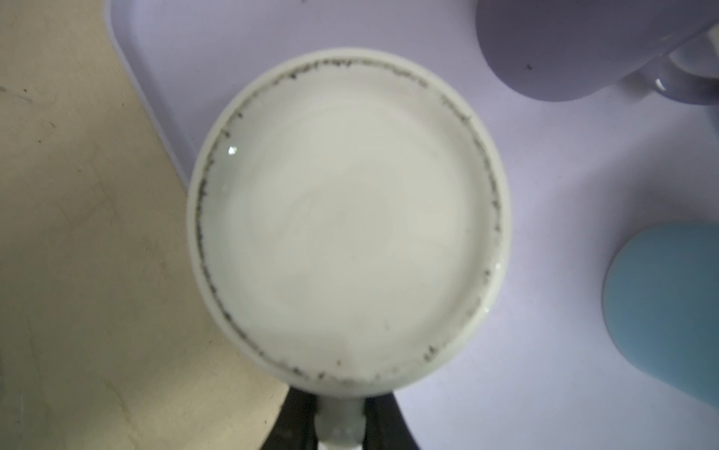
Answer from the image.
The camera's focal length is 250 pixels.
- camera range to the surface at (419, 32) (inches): 5.5
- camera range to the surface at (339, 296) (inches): 2.5
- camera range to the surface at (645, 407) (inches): 5.4
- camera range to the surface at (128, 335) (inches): 5.8
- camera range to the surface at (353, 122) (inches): 2.4
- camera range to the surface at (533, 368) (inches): 5.4
